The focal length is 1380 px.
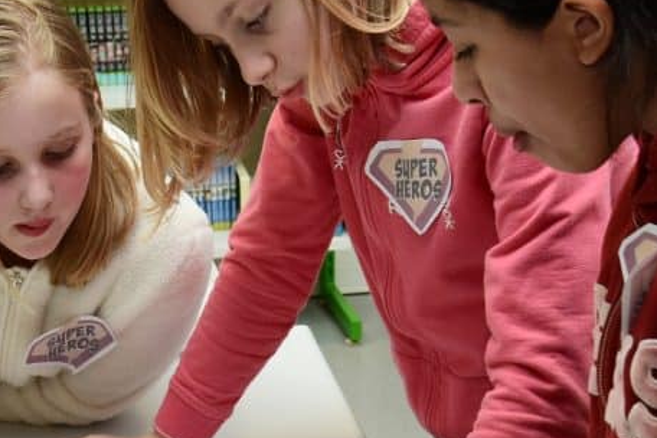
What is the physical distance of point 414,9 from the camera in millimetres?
1319

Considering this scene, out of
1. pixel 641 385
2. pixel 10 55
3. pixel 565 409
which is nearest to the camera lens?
pixel 641 385

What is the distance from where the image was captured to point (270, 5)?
4.17 feet

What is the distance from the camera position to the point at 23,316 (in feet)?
4.92

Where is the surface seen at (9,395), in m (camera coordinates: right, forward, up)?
(-0.36, 1.56, -0.20)

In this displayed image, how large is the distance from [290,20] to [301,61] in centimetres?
5

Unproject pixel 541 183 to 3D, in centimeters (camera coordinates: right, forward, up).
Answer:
(18, 118, 3)

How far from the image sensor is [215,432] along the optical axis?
1.51 meters

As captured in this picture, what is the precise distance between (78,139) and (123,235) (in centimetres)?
15

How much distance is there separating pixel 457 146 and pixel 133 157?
18.1 inches

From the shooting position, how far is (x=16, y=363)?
4.97 ft

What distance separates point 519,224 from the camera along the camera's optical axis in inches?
46.8

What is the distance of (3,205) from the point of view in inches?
54.6

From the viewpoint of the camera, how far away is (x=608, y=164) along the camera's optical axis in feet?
4.07

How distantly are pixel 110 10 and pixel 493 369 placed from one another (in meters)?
2.44

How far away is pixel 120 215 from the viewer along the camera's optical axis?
5.00 feet

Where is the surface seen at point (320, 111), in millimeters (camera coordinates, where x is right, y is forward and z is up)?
(-8, 1324, 101)

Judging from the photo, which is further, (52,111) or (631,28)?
(52,111)

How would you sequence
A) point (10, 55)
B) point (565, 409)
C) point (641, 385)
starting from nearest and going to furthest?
point (641, 385)
point (565, 409)
point (10, 55)

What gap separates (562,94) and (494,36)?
0.18ft

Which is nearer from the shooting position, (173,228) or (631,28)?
(631,28)

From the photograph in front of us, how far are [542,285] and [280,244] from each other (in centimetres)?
43
